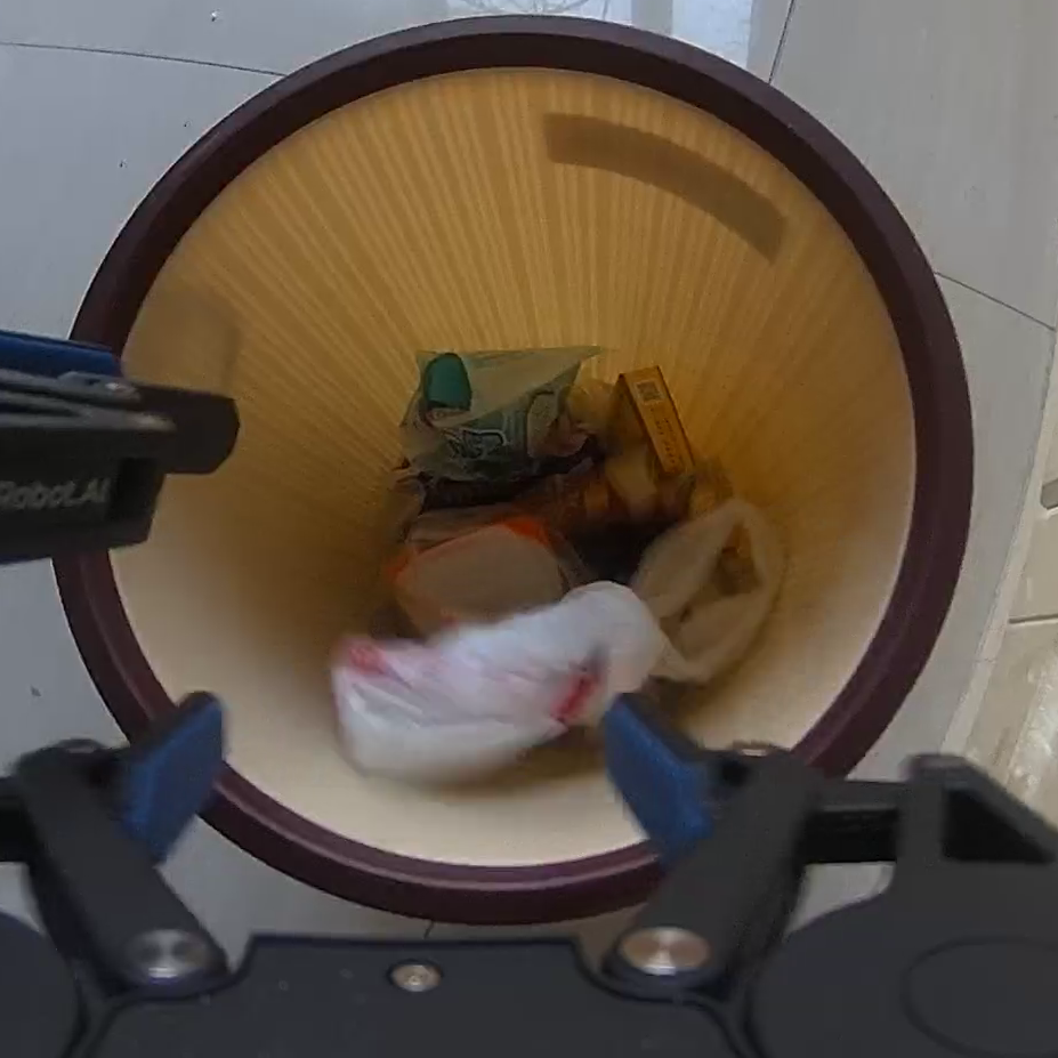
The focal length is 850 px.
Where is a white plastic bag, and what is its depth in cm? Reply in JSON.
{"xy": [463, 703], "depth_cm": 26.0}
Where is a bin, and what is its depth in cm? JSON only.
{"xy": [508, 183], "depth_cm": 28.9}
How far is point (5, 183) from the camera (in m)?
0.59
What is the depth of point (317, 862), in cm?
18.9
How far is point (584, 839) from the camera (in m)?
0.20
